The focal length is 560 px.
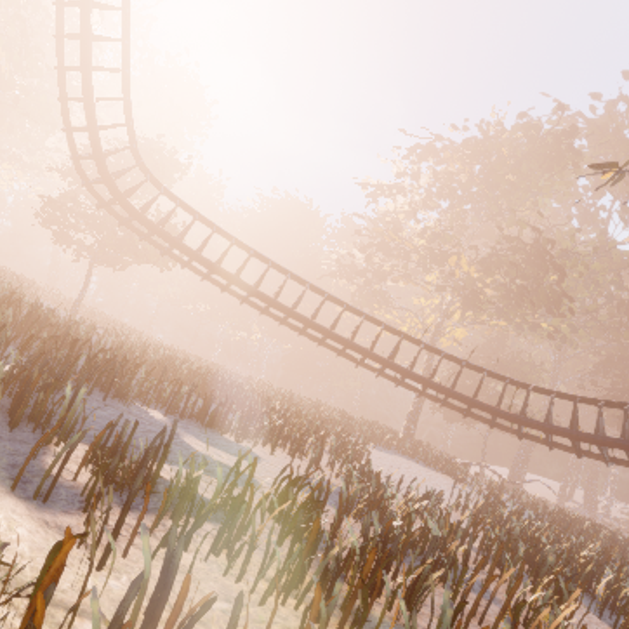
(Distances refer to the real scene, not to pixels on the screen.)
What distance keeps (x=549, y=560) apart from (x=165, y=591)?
479 inches

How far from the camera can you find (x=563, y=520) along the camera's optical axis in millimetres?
33378

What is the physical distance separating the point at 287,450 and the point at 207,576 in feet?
42.9

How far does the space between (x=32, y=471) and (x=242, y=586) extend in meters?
3.16

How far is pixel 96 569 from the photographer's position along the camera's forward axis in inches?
217

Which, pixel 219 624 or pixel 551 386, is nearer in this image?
pixel 219 624

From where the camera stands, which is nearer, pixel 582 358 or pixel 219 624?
pixel 219 624

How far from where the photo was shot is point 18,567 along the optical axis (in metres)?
4.90

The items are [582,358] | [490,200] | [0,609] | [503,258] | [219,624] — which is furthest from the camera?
[582,358]

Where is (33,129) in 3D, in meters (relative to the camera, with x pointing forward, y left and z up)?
(43.65, 23.46, 15.36)

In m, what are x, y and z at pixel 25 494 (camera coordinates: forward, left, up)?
(6.30, 3.54, -2.20)

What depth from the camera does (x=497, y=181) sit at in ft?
134

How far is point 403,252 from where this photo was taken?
39583mm

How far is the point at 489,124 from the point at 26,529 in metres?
42.2

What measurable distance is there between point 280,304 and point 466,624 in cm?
1465

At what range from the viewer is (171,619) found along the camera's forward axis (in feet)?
14.1

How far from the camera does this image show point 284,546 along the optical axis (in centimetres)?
905

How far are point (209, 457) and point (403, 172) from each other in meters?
35.8

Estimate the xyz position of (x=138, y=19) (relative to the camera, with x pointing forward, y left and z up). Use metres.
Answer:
(59.94, 19.81, 32.51)

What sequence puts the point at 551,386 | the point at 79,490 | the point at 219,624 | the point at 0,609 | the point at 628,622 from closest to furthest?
the point at 0,609
the point at 219,624
the point at 79,490
the point at 628,622
the point at 551,386

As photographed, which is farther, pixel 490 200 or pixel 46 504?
pixel 490 200

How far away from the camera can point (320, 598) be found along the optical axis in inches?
199

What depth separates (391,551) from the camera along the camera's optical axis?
8750 millimetres
